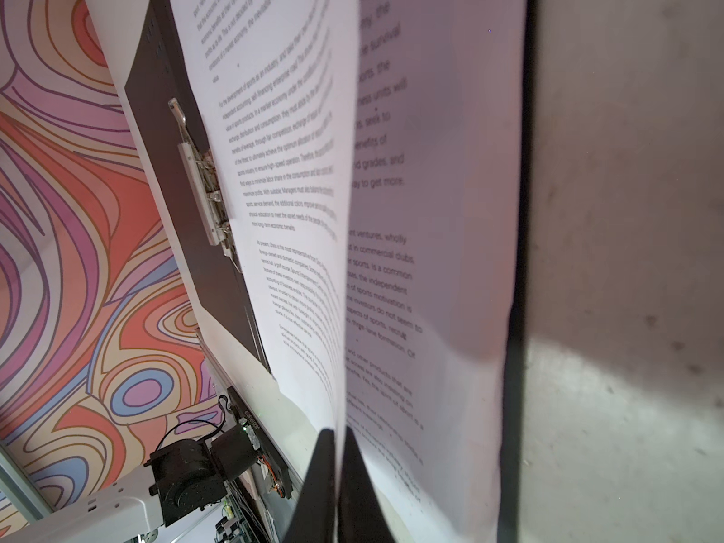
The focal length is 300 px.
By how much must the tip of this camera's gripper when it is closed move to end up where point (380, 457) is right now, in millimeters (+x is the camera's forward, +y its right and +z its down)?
(80, 20, 48)

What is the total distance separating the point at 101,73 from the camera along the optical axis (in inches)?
18.41

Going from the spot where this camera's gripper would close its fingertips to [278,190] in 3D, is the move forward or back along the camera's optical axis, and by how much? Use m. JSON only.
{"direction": "forward", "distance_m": 0.061}

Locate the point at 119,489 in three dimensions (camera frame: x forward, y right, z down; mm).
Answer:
(355, -306, 258)

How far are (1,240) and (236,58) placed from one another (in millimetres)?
592

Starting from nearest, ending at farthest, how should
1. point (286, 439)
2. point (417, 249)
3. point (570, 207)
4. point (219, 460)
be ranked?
point (570, 207) < point (417, 249) < point (286, 439) < point (219, 460)

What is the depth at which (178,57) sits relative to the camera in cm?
20.2

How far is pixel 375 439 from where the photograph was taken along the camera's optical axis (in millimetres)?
172

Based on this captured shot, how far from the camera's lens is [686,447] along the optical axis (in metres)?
0.076

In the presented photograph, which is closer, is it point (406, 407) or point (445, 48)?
point (445, 48)

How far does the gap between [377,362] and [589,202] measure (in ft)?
0.335

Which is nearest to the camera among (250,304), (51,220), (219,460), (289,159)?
(289,159)

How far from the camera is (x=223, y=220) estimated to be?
23.0 centimetres

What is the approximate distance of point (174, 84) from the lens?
0.744 feet

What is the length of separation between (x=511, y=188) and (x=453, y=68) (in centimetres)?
3.2

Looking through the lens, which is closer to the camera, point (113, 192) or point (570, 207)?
point (570, 207)

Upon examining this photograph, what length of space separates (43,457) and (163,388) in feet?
0.726

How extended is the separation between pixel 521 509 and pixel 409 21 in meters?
0.154

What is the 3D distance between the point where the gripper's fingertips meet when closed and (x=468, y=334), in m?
0.055

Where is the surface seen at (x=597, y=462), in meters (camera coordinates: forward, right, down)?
(0.092, 0.065, 0.050)

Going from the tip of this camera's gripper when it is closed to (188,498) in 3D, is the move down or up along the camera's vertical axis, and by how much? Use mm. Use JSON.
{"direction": "down", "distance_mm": 234}

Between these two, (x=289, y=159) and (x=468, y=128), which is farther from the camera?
(x=289, y=159)

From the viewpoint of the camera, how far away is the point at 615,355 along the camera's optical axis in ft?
0.260

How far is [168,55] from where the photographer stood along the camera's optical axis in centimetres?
21.6

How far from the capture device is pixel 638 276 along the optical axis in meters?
0.071

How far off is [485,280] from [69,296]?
0.702 metres

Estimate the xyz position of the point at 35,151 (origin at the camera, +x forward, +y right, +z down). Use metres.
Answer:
(0.435, -0.521, -0.180)
